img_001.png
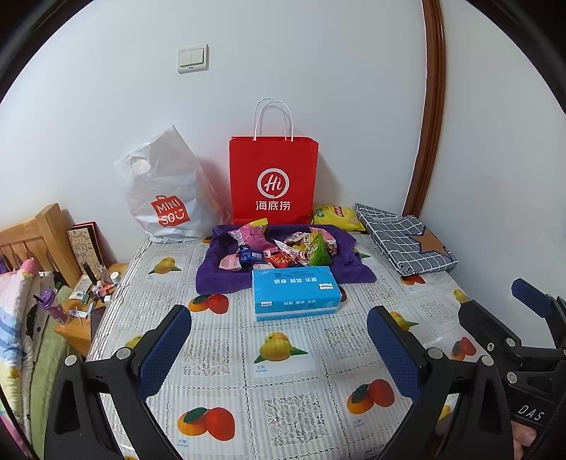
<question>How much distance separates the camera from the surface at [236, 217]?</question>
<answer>60.6 cm</answer>
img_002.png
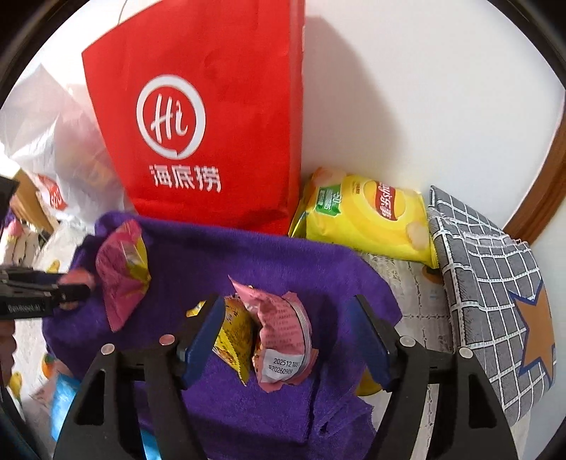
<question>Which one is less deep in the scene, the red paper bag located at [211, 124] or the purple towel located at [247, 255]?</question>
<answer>the red paper bag</answer>
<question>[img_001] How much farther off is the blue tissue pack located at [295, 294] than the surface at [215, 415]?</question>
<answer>14.2 cm</answer>
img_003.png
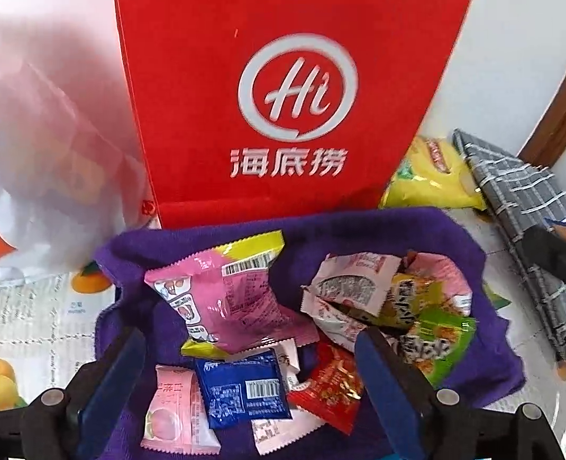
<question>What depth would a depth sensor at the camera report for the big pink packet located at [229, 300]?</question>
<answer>20.6 cm</answer>
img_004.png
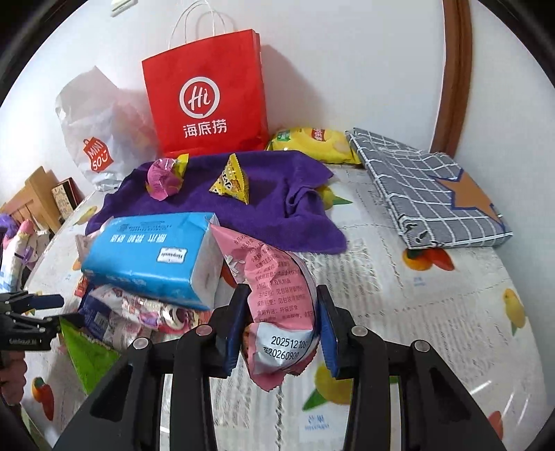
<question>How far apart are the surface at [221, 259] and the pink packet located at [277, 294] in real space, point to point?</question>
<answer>14.3 cm</answer>
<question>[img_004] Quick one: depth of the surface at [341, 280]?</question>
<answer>20.7 cm</answer>
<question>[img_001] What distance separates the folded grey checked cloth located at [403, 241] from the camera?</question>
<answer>60.8 cm</answer>
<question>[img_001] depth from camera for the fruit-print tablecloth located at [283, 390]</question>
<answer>26.8 cm</answer>
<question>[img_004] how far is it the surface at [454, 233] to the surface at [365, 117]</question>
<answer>35.4 cm</answer>
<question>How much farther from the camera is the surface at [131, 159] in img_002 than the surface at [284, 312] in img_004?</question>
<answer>10.0 cm</answer>
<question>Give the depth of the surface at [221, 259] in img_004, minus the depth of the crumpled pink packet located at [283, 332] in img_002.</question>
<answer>8.6 cm</answer>
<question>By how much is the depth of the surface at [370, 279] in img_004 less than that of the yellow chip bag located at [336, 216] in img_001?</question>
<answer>46.6 cm</answer>
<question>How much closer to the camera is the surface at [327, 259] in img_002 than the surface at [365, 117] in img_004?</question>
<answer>21.8 cm</answer>
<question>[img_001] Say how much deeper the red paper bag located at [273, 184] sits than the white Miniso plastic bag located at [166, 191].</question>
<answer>9.1 cm</answer>
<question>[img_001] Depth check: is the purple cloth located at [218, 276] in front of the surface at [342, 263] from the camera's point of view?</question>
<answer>yes</answer>
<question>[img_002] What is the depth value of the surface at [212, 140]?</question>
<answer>16.1 cm</answer>
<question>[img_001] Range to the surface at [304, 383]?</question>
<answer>27.7 cm</answer>
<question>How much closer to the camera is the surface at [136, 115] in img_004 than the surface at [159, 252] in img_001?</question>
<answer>19.2 cm</answer>
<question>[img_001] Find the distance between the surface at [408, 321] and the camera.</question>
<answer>37.5 cm</answer>
